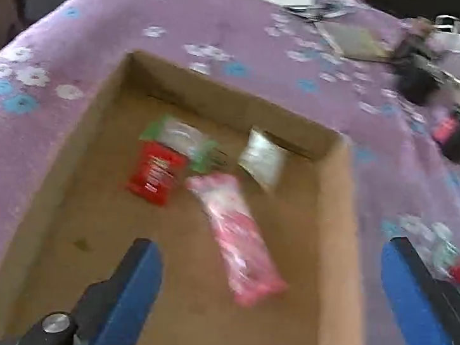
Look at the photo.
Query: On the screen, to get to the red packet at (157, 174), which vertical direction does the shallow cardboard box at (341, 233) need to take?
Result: up
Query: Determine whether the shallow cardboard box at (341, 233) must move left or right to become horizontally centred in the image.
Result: left
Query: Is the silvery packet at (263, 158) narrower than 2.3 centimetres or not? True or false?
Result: false
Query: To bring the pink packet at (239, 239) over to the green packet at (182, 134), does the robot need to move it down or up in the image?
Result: up
